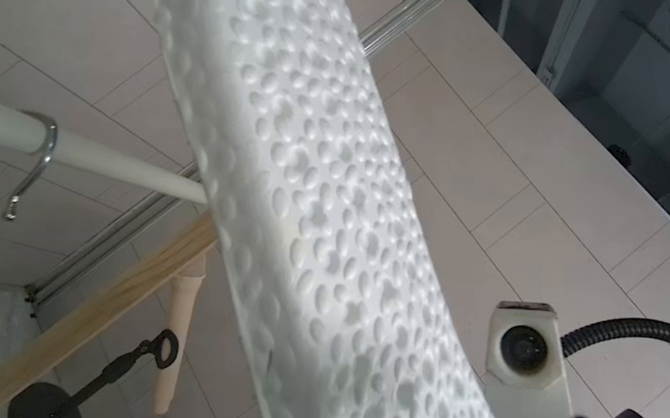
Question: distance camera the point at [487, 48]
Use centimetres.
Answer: 84.3

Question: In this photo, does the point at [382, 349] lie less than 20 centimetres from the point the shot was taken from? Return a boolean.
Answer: True

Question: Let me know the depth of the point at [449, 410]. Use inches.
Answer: 5.2

